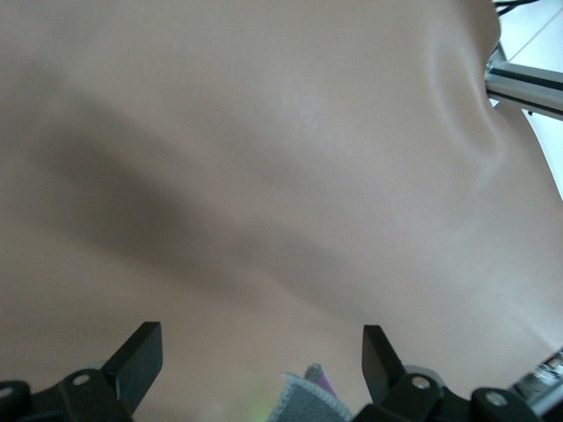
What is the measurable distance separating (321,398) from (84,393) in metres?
0.132

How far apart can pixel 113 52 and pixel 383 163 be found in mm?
379

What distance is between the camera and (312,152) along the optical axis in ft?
1.542

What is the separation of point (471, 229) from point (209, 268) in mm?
513

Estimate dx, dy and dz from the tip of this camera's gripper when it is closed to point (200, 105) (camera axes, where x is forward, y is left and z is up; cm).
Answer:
(22.6, 8.6, 18.7)

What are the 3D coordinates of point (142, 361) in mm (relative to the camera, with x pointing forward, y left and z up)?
(131, 55, -57)

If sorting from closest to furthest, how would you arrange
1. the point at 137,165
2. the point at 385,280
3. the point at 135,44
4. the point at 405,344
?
the point at 135,44
the point at 137,165
the point at 385,280
the point at 405,344

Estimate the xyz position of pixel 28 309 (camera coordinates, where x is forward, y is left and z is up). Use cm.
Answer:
(45.0, 34.1, -12.6)

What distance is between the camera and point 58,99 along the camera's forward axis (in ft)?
1.125

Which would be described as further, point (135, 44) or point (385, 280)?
point (385, 280)

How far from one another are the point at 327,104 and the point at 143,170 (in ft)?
0.800

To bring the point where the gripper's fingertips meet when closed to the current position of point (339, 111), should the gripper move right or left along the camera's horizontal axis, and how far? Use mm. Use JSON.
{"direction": "right", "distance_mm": 83}

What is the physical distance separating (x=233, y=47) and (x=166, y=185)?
0.180 metres

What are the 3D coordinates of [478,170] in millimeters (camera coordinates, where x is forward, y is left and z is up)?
(595, -341, 77)

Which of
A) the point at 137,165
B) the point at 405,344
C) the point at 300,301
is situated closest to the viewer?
the point at 137,165

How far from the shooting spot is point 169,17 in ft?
1.107

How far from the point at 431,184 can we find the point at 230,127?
0.357 m

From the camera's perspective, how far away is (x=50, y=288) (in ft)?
1.463

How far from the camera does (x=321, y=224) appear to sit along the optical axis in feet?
1.776

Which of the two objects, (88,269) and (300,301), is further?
(300,301)

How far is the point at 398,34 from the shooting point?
425 millimetres

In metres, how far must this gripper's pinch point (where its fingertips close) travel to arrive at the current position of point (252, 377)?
0.594

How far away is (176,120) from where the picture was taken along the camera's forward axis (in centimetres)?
39.0

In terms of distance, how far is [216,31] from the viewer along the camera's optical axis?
358 millimetres

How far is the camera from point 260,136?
43.4cm

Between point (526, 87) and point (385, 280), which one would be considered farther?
point (385, 280)

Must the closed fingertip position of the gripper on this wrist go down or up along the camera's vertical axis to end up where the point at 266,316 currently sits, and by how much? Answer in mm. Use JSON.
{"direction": "down", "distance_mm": 121}
